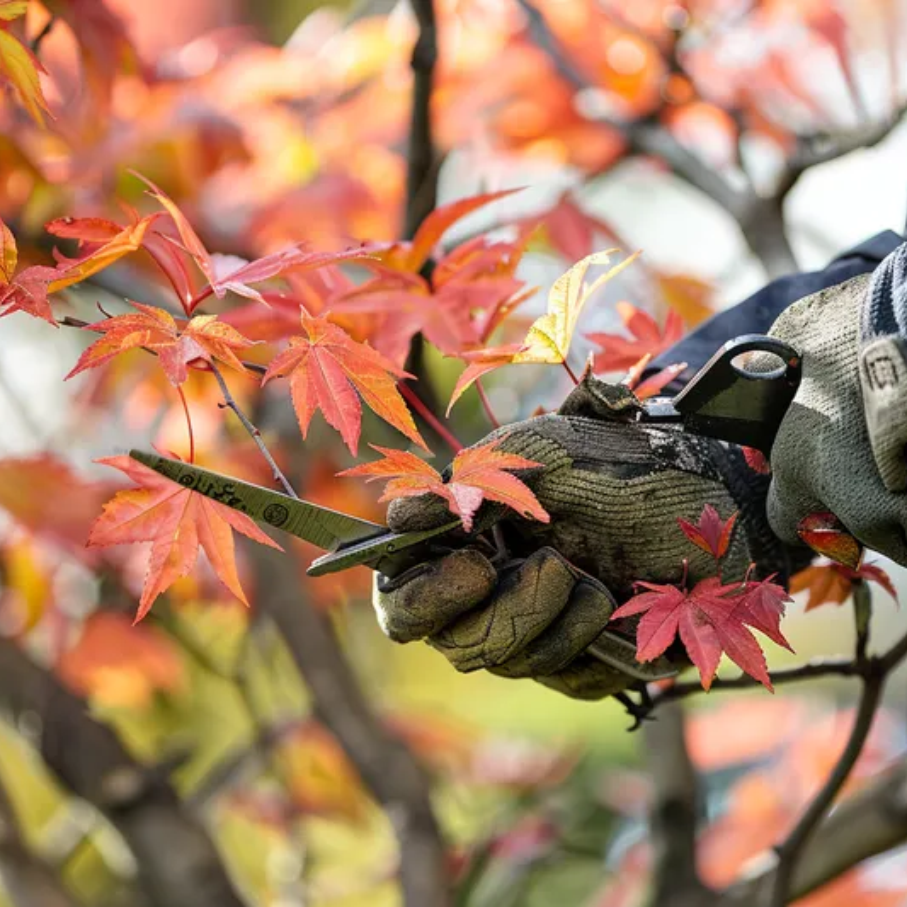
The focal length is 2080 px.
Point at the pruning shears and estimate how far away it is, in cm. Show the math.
Pixel: (392, 553)
Endpoints: (131, 456), (785, 410)
Size in pixels = √((785 - 131)² + (456 - 410)²) = 656 px
Physical size ≈ 20.3 cm
Depth = focal length × physical size / size in pixels = 2080 × 20.3 / 656 = 64.4 cm
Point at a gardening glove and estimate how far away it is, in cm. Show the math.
Pixel: (576, 547)
Endpoints: (395, 638), (739, 448)
Size in pixels = √((739 - 395)² + (638 - 448)²) = 393 px
Physical size ≈ 12.5 cm
Depth = focal length × physical size / size in pixels = 2080 × 12.5 / 393 = 66.2 cm
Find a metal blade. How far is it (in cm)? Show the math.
Pixel: (268, 506)
Endpoints: (131, 455), (387, 533)
Size in pixels = √((387 - 131)² + (533 - 455)²) = 268 px
Physical size ≈ 7.9 cm
Depth = focal length × physical size / size in pixels = 2080 × 7.9 / 268 = 61.3 cm
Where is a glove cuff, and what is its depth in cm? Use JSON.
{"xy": [904, 358], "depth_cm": 59.4}
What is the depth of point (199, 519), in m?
0.625
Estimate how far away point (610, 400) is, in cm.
66.8
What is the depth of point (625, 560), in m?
0.671
